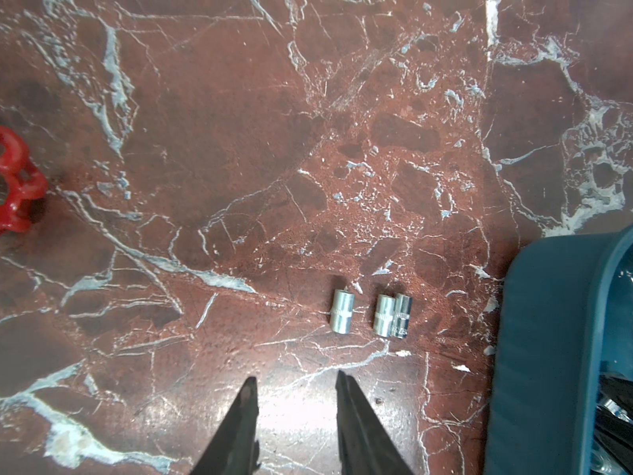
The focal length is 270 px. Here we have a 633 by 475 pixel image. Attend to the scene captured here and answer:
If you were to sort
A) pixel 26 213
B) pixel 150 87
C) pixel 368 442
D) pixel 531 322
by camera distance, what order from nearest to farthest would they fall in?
1. pixel 368 442
2. pixel 26 213
3. pixel 150 87
4. pixel 531 322

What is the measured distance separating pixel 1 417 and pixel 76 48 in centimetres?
18.8

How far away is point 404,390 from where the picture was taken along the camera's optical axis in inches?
7.47

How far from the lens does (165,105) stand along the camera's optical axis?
14.9 centimetres

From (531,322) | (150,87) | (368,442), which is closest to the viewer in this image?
(368,442)

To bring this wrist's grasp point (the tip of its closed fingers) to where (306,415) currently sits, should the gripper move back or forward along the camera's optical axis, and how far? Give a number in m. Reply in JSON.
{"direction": "forward", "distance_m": 0.076}

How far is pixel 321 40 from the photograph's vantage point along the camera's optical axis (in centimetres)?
17.4

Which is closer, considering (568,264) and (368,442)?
(368,442)

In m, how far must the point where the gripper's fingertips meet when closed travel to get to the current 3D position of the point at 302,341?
0.076

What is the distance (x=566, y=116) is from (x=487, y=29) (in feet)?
0.310

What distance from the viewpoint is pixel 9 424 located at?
12.8cm

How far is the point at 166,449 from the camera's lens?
0.487ft

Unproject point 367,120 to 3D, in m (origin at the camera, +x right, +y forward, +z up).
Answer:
(0.034, 0.183, 0.074)

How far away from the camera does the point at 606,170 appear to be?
0.241m

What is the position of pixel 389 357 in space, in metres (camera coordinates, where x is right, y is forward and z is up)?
(0.049, 0.187, -0.077)

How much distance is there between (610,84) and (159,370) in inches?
15.82

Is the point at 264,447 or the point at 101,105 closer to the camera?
the point at 101,105

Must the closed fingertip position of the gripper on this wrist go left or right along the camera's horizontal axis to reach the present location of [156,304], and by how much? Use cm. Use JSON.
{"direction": "left", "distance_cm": 8.6}

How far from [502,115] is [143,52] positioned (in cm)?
24.9

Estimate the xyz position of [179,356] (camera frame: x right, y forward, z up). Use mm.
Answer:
(-80, 151, -65)

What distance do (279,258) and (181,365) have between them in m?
0.081

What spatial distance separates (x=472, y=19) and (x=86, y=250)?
0.975 ft

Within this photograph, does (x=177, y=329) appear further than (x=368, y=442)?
Yes

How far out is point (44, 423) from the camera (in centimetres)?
13.3

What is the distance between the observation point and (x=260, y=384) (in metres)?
0.163

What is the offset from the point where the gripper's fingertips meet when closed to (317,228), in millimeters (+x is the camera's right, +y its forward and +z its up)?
(7, 78, 55)

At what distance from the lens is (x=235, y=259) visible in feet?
0.523
